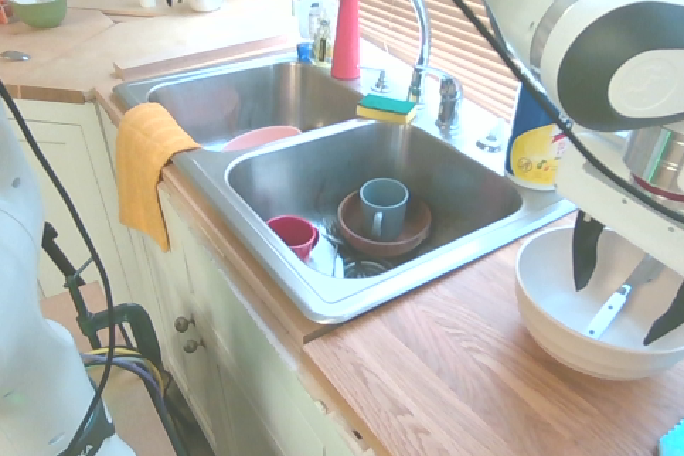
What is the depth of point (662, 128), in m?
0.396
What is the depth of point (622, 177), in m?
0.472
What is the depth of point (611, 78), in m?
0.332
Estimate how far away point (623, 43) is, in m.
0.321
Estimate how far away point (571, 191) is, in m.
0.523
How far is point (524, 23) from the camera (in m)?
0.395
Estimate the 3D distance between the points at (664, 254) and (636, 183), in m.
0.065
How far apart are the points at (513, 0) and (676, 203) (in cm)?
19.9
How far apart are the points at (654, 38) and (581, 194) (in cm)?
21.8
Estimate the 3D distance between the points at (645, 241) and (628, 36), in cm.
21.5
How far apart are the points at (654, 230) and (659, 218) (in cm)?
1.1
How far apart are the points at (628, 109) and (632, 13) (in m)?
0.057
